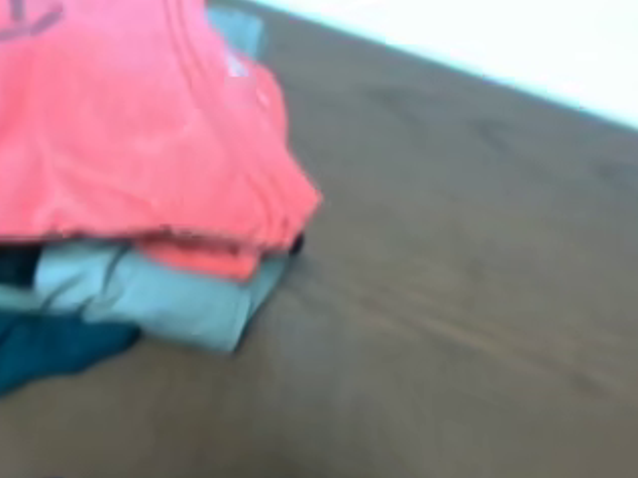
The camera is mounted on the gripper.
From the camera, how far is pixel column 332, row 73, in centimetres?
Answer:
55.5
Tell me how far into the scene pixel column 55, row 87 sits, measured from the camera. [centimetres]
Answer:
27.9
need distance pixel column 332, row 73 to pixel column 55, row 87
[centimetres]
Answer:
31.0
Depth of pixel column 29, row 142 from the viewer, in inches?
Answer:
10.8
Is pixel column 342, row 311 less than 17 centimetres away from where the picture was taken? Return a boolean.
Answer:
false
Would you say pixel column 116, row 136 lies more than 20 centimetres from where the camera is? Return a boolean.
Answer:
true
